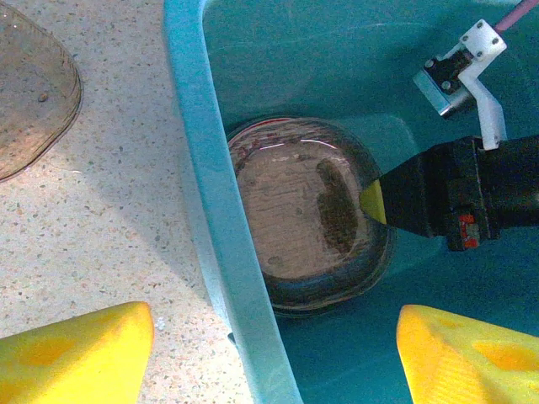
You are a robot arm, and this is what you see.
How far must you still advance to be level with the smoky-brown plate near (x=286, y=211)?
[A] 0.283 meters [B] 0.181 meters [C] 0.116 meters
[B]
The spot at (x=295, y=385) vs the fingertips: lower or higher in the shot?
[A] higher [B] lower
[B]
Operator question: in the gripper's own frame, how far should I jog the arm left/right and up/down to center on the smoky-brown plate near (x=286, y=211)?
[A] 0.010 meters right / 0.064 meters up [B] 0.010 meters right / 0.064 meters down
[B]
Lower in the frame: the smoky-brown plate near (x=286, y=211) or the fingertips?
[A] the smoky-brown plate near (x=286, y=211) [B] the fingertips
[B]
